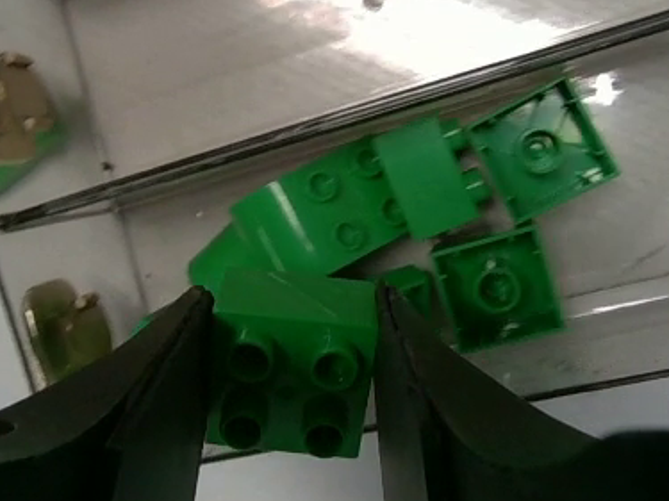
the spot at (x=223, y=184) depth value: 0.241 metres.
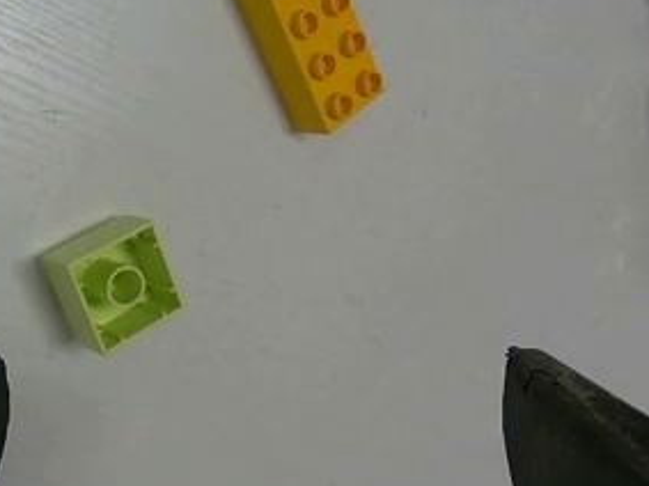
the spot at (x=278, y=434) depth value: 0.350 metres.
